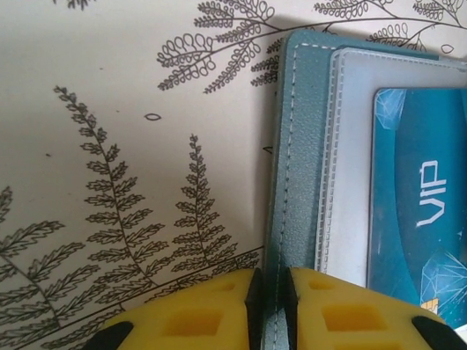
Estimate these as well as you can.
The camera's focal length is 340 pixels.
**Question:** Would a gripper moving from the blue credit card seen at <433, 134> to the wallet need to go leftward in the frame?
**Answer:** Yes.

**Question:** Starting from the middle of the photo, should the arm slide left or right to avoid the wallet?
**Answer:** Left.

**Question:** To get farther from the blue credit card seen at <433, 134>, which way should the gripper slide sideways in the camera's view, right or left?
**Answer:** Left.

